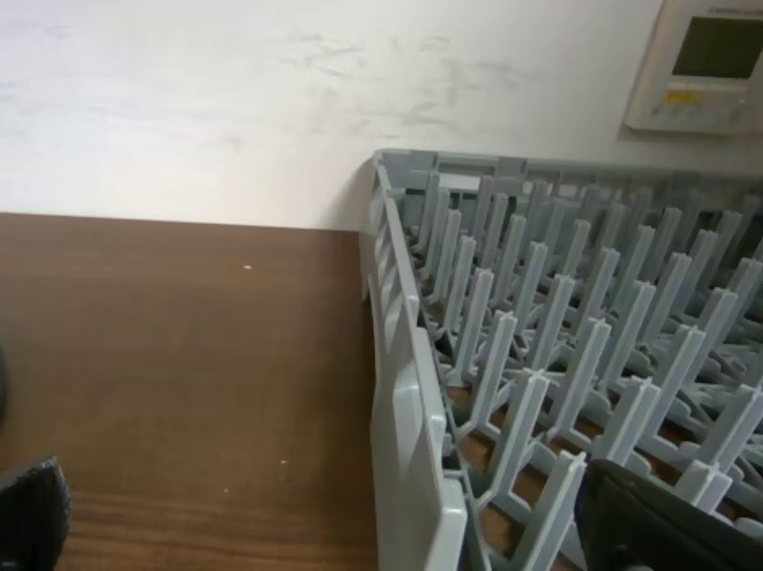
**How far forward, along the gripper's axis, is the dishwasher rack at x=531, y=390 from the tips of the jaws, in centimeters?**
13.9cm.

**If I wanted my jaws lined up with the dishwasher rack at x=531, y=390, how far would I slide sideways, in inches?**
Right 4.1in.

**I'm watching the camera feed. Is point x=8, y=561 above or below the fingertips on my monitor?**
Below.

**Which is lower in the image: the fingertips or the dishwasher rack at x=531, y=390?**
The fingertips.

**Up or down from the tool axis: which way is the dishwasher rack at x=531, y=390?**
Down.

